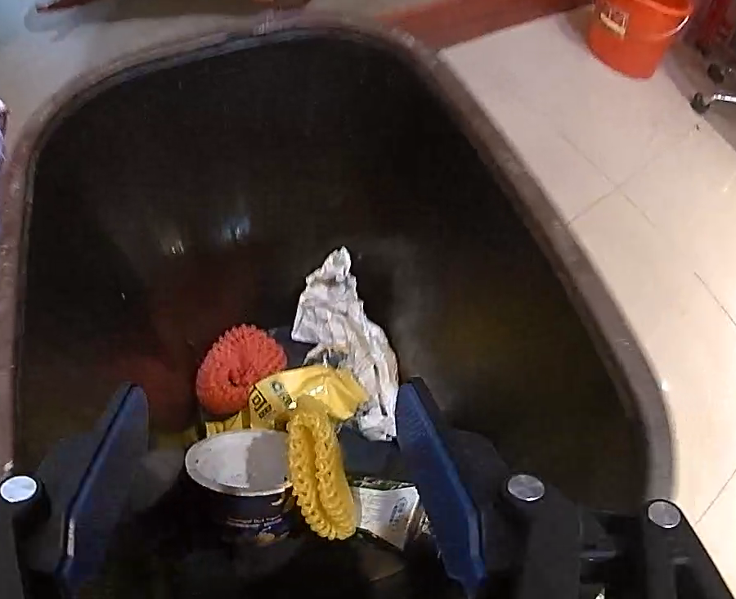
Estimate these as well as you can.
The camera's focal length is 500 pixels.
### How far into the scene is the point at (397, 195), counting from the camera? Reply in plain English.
About 0.286m.

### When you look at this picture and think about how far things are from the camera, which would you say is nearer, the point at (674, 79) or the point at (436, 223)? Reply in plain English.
The closer one is the point at (436, 223).

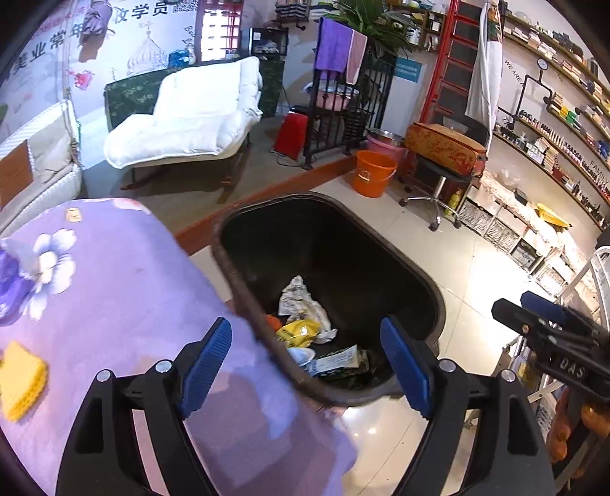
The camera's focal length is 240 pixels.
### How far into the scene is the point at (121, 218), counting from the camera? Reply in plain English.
About 0.223m.

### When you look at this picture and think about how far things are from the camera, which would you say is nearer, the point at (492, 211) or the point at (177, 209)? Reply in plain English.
The closer one is the point at (177, 209).

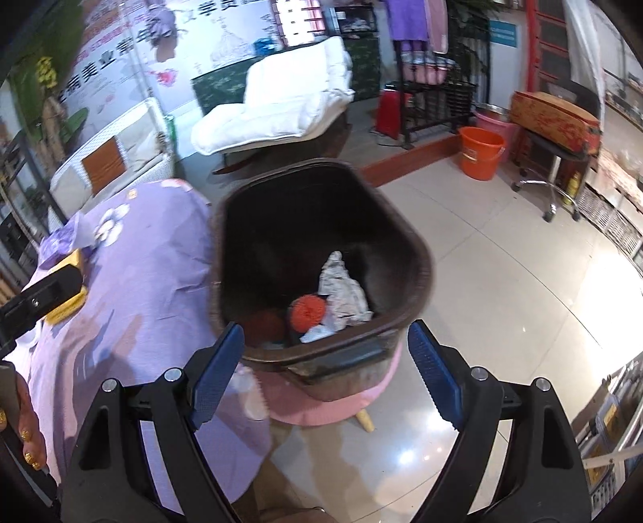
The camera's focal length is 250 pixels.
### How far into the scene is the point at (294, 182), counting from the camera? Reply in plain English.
About 0.373m.

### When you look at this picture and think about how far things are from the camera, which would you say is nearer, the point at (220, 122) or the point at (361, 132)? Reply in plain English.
The closer one is the point at (220, 122).

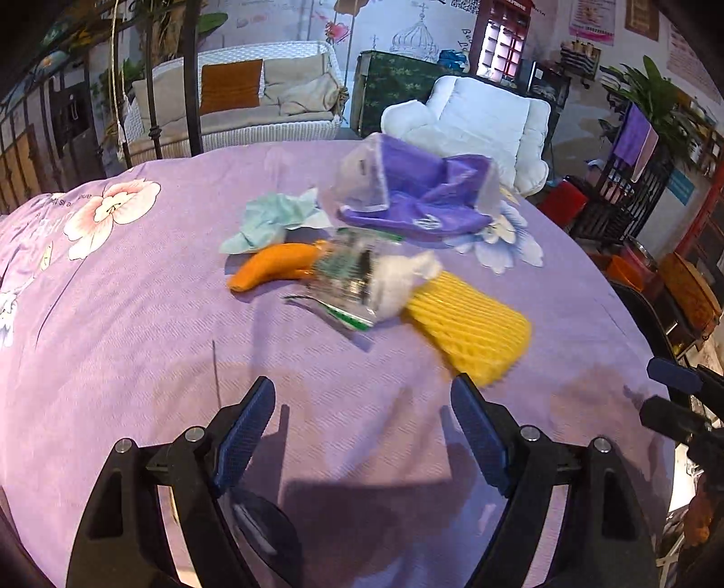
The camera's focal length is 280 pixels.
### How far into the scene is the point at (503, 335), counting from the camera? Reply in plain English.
About 0.164m.

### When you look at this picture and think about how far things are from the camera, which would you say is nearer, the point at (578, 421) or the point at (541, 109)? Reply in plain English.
The closer one is the point at (578, 421).

